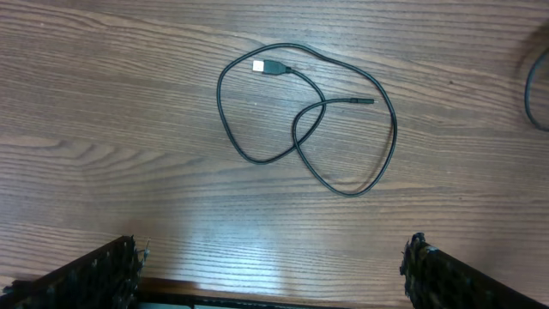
Prompt: How far back from the lens is point column 287, row 194? I need it in centimetres. Digits only.
Response: 38.5

Prompt: How far off is point column 419, row 273 from point column 280, row 263? I need it in centimetres. Digits only.
Response: 33.7

Prompt: How much greater is the camera distance to point column 243, row 278 than to point column 363, row 12? I need it in centimetres. Digits only.
Response: 5.5

Prompt: what depth is point column 419, row 273 at
I need it in centimetres. Digits only.
Response: 9.0

Prompt: distance point column 363, row 12 and point column 71, row 180
I need it in centimetres. Digits only.
Response: 43.7

Prompt: distance from camera to point column 71, row 180? I need it in centimetres. Digits only.
Response: 36.6

Prompt: I'd like the distance from the camera to point column 28, row 74. I need it in centimetres. Digits only.
Response: 34.1

